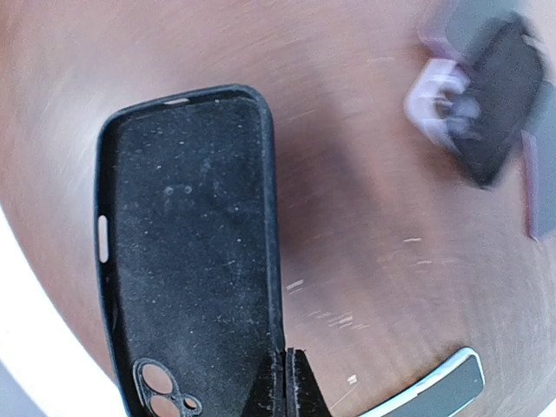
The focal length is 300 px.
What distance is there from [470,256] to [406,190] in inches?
3.41

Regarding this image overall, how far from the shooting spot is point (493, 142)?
0.552ft

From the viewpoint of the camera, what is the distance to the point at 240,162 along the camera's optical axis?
112 millimetres

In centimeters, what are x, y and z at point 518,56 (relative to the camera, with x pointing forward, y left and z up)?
(16.2, -19.0, 12.1)

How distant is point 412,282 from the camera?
7.95 inches

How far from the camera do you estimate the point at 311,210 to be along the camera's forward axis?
187mm

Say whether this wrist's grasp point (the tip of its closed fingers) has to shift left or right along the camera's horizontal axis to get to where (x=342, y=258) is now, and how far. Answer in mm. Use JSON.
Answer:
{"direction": "right", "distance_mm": 39}

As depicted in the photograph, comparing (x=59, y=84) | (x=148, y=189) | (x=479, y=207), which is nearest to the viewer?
(x=148, y=189)

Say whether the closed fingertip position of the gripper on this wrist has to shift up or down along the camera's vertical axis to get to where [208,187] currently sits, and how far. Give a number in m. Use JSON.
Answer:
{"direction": "up", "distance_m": 0.062}

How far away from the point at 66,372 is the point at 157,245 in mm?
208

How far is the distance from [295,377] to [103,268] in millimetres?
94

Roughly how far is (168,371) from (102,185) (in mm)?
88

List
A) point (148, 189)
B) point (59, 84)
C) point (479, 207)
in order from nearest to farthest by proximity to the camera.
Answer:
point (148, 189)
point (59, 84)
point (479, 207)

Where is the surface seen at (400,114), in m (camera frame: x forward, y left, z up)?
(0.183, -0.080, 0.063)

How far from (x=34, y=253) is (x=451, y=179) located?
326mm

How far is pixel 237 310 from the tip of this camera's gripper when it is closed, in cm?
2.9

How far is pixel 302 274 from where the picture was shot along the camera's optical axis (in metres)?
0.19

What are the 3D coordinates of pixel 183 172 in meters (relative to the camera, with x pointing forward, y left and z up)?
(0.113, 0.039, 0.014)

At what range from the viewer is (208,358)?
0.357ft

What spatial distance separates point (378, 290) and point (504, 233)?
130 millimetres

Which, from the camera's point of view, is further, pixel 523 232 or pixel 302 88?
pixel 523 232

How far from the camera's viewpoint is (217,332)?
10.9cm

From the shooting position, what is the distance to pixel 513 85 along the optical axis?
0.16 meters

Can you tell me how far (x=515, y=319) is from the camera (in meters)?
0.22

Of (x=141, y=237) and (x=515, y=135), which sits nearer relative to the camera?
(x=141, y=237)

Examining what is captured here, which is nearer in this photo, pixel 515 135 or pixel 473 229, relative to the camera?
pixel 515 135

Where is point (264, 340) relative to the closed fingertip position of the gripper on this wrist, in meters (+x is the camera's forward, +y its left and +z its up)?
(0.016, 0.009, 0.002)
